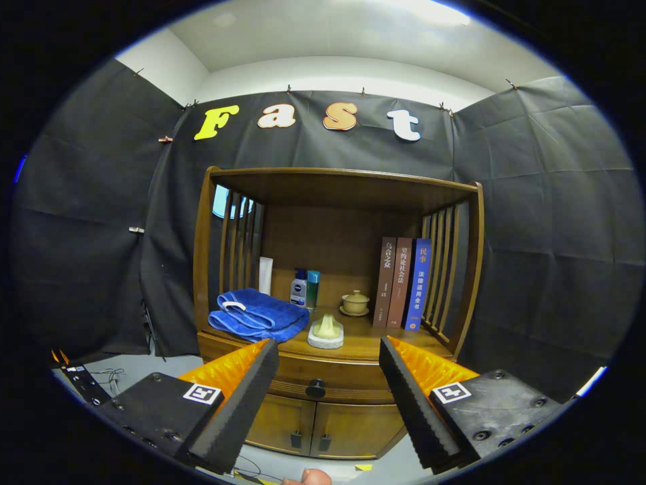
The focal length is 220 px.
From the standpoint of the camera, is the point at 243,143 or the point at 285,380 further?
the point at 243,143

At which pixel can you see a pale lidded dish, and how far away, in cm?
(326, 331), 39.9 cm

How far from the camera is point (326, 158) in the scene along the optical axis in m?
1.085

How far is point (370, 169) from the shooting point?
41.99 inches

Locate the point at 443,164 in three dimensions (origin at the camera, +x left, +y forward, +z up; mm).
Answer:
(-677, 1043, 520)

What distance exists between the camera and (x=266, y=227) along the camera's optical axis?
72.9 cm

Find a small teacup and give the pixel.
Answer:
[355,303]

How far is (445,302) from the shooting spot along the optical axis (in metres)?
0.422

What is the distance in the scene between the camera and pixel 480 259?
325mm

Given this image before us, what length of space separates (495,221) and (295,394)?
1038mm

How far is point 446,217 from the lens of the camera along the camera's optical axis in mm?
479

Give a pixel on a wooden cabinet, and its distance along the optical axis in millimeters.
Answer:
(340, 195), 527 millimeters

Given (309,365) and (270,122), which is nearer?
(309,365)

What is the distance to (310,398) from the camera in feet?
1.037

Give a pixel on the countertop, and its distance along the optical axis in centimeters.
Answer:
(359, 344), 41.4 centimeters

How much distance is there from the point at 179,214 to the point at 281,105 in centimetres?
100.3

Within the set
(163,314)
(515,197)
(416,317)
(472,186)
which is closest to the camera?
(472,186)

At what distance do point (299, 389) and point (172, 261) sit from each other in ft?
3.711

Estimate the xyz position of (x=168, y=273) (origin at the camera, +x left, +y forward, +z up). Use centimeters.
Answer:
(93.8, 108.5, -20.4)

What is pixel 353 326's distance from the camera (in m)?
0.526

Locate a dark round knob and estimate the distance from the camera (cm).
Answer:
(315, 388), 30.6 cm

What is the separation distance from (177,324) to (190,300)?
0.234 m

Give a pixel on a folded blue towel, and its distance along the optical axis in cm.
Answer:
(258, 316), 41.9 cm
